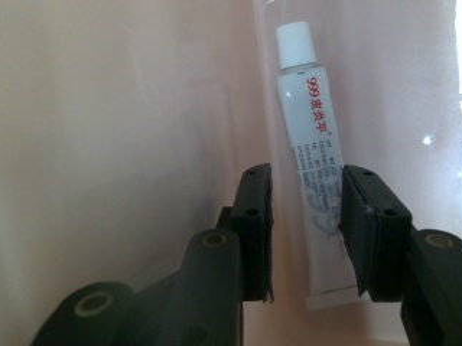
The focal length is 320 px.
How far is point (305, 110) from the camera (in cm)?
10.7
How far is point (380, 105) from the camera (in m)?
0.143
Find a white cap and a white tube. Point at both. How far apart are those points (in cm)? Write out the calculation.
White cap: at (296, 46), depth ≈ 11.0 cm
White tube: at (302, 81), depth ≈ 10.5 cm
Gap across the image ≈ 1.4 cm
Depth gap = 11.0 - 10.5 = 0.5 cm
Distance = sqrt(gap across the image^2 + depth gap^2) = sqrt(1.4^2 + 0.5^2) = 1.5 cm
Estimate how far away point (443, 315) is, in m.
0.056
